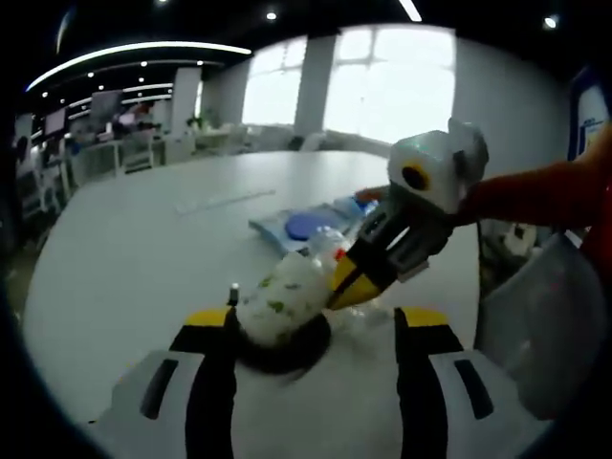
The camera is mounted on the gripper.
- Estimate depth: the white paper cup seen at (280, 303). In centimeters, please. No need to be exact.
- Roughly 16 centimeters.
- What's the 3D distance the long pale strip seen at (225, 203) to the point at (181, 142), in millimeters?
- It comes to 2748 millimeters.
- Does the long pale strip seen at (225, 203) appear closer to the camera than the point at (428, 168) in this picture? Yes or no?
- No
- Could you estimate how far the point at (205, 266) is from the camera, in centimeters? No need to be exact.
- 26 centimeters.
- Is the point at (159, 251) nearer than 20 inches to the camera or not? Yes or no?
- Yes
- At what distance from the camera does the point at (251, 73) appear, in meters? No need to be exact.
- It's roughly 3.48 meters from the lens.
